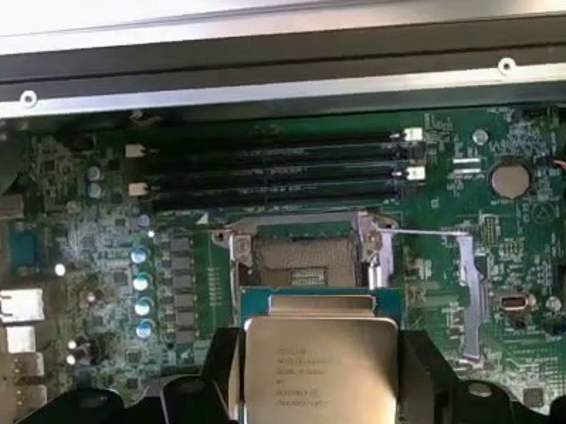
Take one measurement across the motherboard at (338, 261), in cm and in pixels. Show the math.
Real size ≈ 30.4 cm
Opposite edges: (8, 266), (564, 258)
Apparent size = √((564 - 8)² + (266 - 258)²) = 556 px
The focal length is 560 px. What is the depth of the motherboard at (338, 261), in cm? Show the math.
Distance from the camera = focal length × real size / apparent size = 560 × 30.4 / 556 = 30.6 cm
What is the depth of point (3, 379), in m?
0.295
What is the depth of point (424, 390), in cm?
11.8
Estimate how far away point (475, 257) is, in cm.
30.6
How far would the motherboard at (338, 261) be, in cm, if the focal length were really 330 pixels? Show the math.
Distance from the camera = focal length × real size / apparent size = 330 × 30.4 / 556 = 18.0 cm
